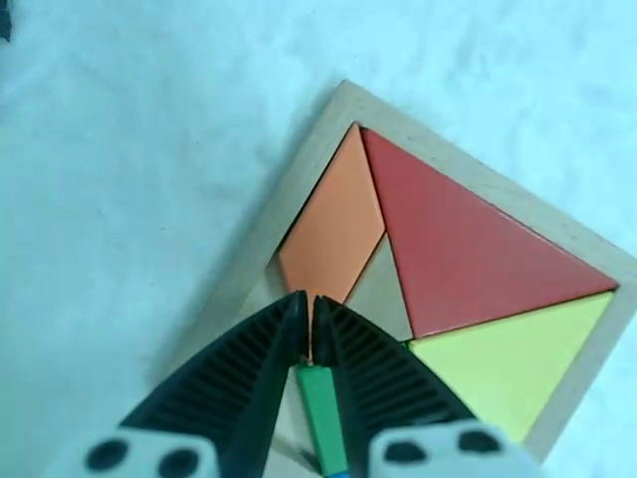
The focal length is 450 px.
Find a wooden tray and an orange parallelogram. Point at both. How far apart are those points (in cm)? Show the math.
Wooden tray: at (488, 190), depth ≈ 14.0 cm
Orange parallelogram: at (333, 224), depth ≈ 13.7 cm
Offset in the image plane ≈ 4.9 cm
Depth offset = 14.0 - 13.7 = 0.3 cm
Total distance = √(offset in the image plane² + depth offset²) = √(4.9² + 0.3²) = 4.9 cm
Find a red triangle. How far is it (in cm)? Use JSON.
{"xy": [468, 250], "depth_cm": 14.0}
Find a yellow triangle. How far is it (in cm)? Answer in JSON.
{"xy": [508, 363], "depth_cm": 14.2}
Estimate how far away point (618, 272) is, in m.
0.144
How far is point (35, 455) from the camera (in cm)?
14.1
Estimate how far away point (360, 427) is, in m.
0.079
